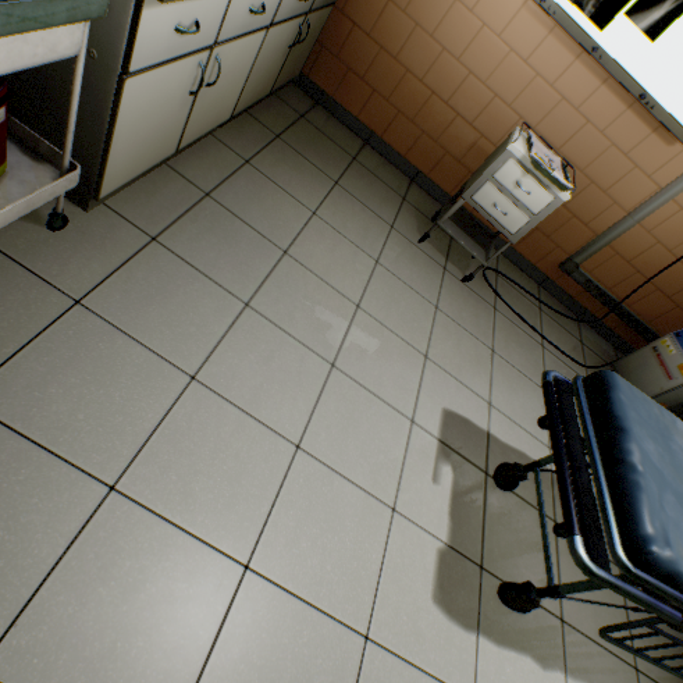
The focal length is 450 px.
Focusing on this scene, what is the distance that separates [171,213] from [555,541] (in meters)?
2.56

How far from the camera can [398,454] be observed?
6.83 feet

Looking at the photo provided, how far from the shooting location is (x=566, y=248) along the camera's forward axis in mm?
3951

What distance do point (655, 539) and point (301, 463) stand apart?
1.15 m

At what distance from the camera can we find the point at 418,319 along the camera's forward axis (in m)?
2.79

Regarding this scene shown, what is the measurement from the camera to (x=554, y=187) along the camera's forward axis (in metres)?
2.82

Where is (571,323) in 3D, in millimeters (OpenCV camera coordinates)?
(2042, -152, 4135)

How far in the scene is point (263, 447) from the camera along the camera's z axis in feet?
5.58

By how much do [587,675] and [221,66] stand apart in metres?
3.20

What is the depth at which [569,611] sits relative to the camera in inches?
84.5

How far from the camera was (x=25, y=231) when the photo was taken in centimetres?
163

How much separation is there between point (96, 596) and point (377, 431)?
1.28 meters

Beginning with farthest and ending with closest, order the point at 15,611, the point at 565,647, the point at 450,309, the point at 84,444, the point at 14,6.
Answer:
the point at 450,309, the point at 565,647, the point at 84,444, the point at 15,611, the point at 14,6

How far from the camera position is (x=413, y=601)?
5.59 feet

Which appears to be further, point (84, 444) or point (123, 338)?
point (123, 338)

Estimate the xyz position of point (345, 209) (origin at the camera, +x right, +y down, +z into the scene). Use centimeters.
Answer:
(2, -88, 303)

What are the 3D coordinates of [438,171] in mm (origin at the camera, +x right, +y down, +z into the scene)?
(800, -1409, 3824)

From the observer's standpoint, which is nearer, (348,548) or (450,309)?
(348,548)

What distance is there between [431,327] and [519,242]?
5.68ft

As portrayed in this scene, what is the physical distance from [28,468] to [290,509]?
0.86m

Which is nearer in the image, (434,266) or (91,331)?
(91,331)

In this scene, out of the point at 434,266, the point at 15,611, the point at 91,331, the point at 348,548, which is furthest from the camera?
the point at 434,266

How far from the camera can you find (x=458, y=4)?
10.2 ft
